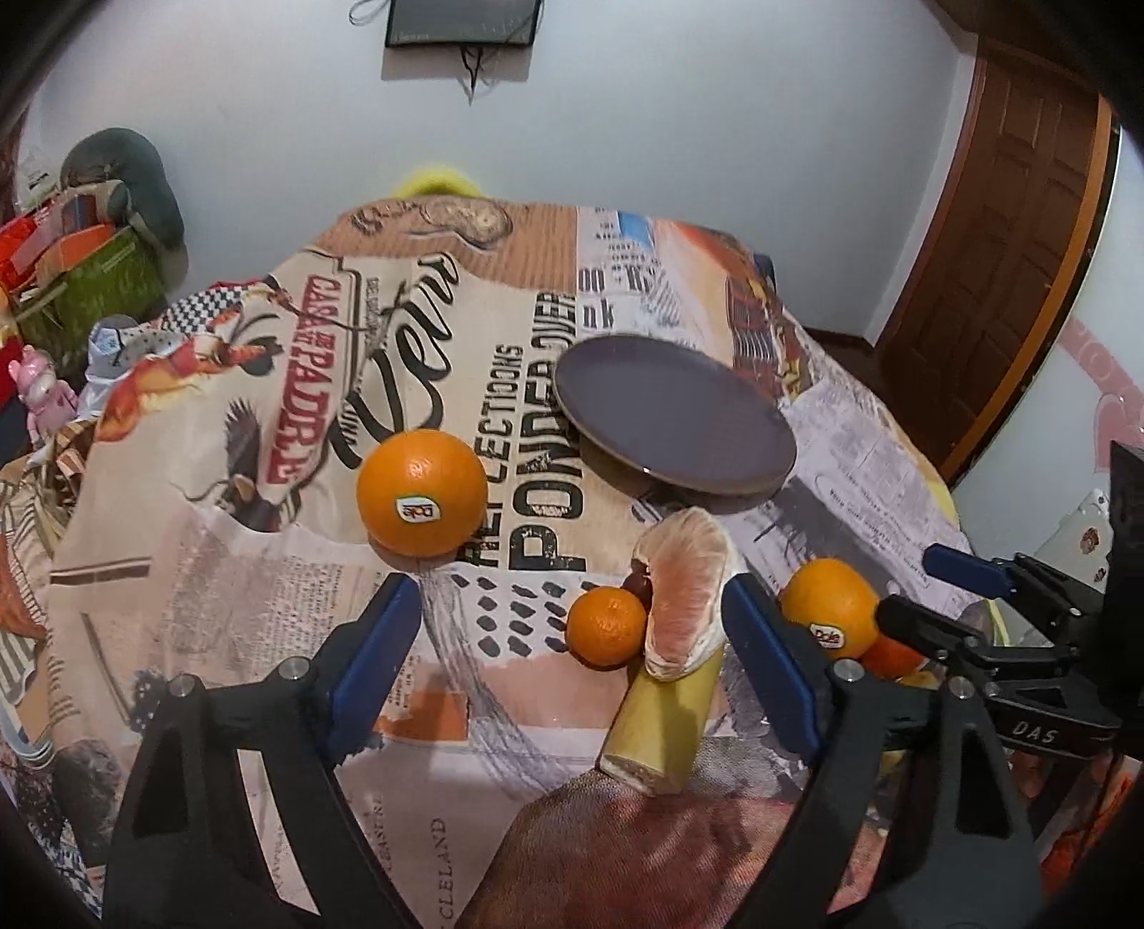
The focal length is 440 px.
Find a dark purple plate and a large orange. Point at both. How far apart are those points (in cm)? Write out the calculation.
Dark purple plate: pixel (657, 404), depth ≈ 33.3 cm
Large orange: pixel (422, 492), depth ≈ 18.5 cm
Offset in the image plane ≈ 14.3 cm
Depth offset = 33.3 - 18.5 = 14.8 cm
Total distance = sqrt(offset in the image plane^2 + depth offset^2) = sqrt(14.3^2 + 14.8^2) = 20.6 cm
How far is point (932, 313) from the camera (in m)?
1.452
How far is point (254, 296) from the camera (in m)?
0.286
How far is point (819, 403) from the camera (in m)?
0.387
